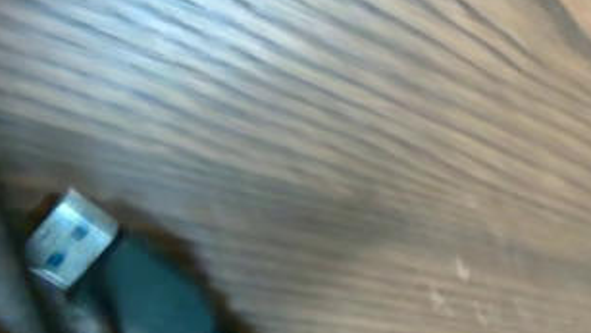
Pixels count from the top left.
How far from the camera would you say the spot at pixel (258,230) is? Use a full sentence. Answer: The camera is separated from the spot at pixel (258,230) by 14.4 cm.
Now determine: the spot at pixel (154,235) or the spot at pixel (495,172), which is farther from the camera? Use a full sentence. Answer: Of the pair the spot at pixel (154,235) and the spot at pixel (495,172), the one farther out is the spot at pixel (495,172).
Need depth of the spot at pixel (285,181) from the camera. Use a full sentence. Answer: Along the camera's viewing axis, the spot at pixel (285,181) is 14.3 cm out.
From where this photo was taken, how far away is the spot at pixel (353,68)? Use a full sentence. Answer: The distance between the lens and the spot at pixel (353,68) is 14.0 cm.
Please tell me the depth of the spot at pixel (272,120) as seen from the camera. Use a full sentence. Answer: The spot at pixel (272,120) has a depth from the camera of 13.7 cm.
how far away is the spot at pixel (272,120) from the spot at pixel (416,172)
Use a full sentence. Answer: The distance of the spot at pixel (416,172) from the spot at pixel (272,120) is about 4.1 cm.
